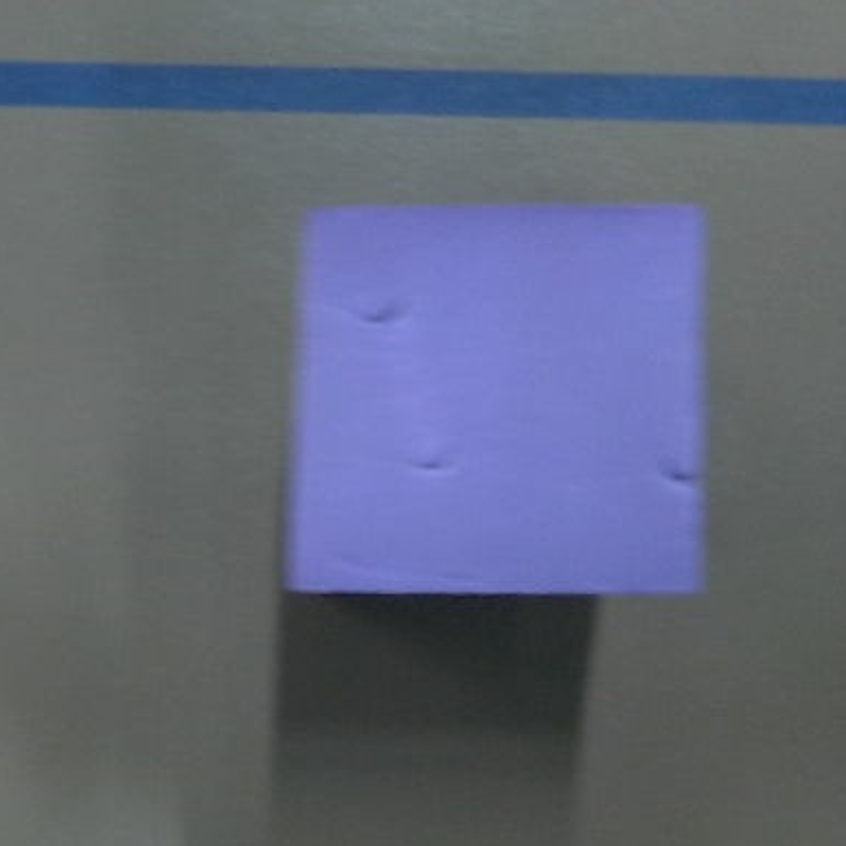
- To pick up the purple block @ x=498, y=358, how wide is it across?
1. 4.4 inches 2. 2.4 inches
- 2. 2.4 inches
